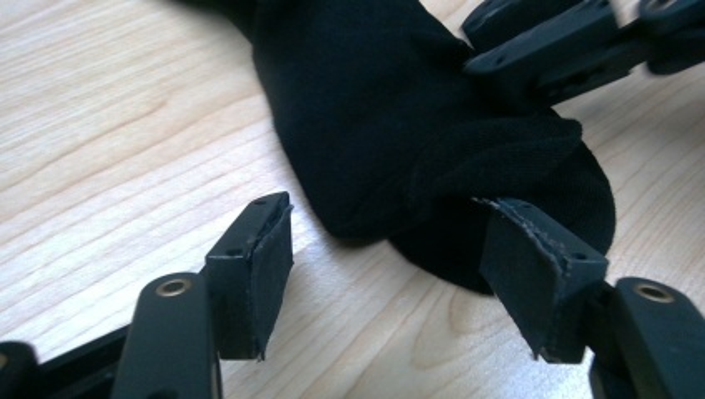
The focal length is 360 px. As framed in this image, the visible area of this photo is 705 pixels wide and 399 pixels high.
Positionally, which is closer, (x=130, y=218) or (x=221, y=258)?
(x=221, y=258)

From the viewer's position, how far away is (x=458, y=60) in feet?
0.385

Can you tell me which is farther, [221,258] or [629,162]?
[629,162]

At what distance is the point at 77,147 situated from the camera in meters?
0.128

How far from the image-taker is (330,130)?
0.362 feet

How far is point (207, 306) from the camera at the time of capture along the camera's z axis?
0.060 m

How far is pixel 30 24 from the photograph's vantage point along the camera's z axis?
6.21 inches

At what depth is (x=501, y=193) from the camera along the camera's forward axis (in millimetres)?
93

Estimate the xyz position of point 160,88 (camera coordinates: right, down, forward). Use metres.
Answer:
(-0.077, -0.044, 0.143)

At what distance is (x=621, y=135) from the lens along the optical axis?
0.469 feet

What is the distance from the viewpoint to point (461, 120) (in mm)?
104

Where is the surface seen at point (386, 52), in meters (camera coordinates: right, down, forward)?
(0.011, -0.047, 0.115)

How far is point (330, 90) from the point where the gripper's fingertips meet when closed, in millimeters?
46

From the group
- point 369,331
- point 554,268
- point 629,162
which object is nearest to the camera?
point 554,268

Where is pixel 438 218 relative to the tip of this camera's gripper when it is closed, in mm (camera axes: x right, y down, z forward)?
(13, -3, -18)

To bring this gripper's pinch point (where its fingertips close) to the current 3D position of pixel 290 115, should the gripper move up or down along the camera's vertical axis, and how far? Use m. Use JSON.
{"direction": "up", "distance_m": 0.035}

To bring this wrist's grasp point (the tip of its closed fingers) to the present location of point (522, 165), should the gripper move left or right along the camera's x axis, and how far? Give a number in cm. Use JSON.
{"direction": "right", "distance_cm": 3.4}

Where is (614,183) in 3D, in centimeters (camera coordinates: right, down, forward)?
(9.6, -0.6, 13.1)

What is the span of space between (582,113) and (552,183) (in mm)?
70

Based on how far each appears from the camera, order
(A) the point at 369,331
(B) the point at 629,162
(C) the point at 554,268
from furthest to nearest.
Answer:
(B) the point at 629,162 > (A) the point at 369,331 > (C) the point at 554,268

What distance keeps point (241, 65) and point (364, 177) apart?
0.088 m

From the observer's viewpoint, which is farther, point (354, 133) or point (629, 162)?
point (629, 162)

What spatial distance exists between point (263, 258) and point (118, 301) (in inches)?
2.35

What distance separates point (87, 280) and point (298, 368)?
6.8 centimetres

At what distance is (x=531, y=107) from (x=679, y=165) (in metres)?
0.086

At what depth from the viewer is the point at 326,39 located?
0.124 metres

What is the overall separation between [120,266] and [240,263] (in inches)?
2.56
